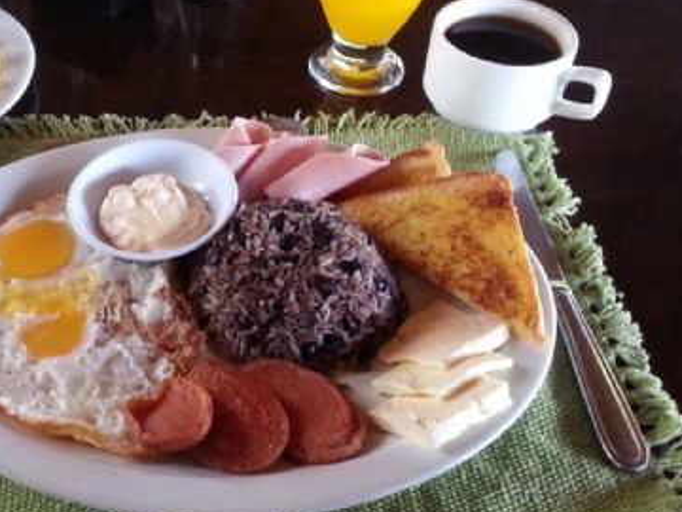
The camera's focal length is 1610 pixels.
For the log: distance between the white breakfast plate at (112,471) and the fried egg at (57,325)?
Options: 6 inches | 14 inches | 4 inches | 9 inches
4 inches
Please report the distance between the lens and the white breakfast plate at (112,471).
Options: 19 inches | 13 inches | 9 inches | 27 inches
27 inches
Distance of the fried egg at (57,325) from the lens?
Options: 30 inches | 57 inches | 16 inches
30 inches
